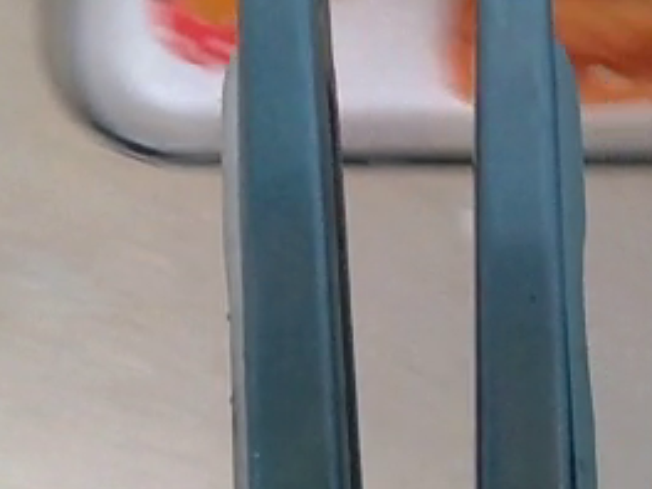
larger camera distance the spot at (307, 263) or the spot at (225, 485)	the spot at (225, 485)
camera-to-spot at (440, 104) distance	36.2 centimetres
which nearer the spot at (267, 468) vs the spot at (171, 351)	the spot at (267, 468)
the spot at (156, 285) distance from lens	36.0 centimetres
the spot at (435, 267) z-depth	36.5 centimetres
d(the spot at (307, 263), the spot at (267, 468))	1.7 centimetres
